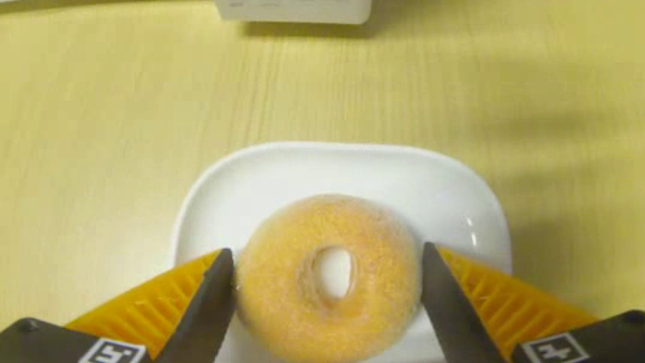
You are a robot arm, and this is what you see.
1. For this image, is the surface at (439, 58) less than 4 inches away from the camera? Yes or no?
No
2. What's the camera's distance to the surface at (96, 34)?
204 millimeters
